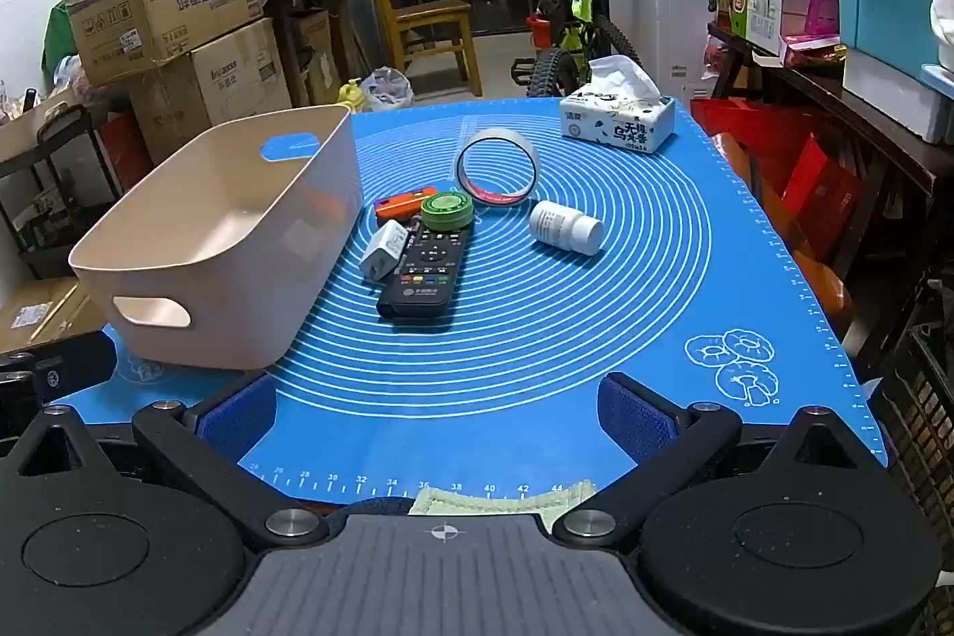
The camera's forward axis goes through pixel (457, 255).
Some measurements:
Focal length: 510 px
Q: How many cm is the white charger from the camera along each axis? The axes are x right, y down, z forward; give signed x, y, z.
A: (-5.5, -1.0, 43.3)
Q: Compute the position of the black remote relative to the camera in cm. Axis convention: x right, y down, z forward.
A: (-1.7, 0.7, 41.6)
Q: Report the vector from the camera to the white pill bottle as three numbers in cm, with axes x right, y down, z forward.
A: (10.3, -3.0, 42.7)
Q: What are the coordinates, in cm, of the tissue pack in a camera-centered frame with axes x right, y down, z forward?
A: (21.4, -17.3, 58.1)
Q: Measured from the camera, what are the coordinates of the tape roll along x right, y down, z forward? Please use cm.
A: (6.2, -10.7, 59.7)
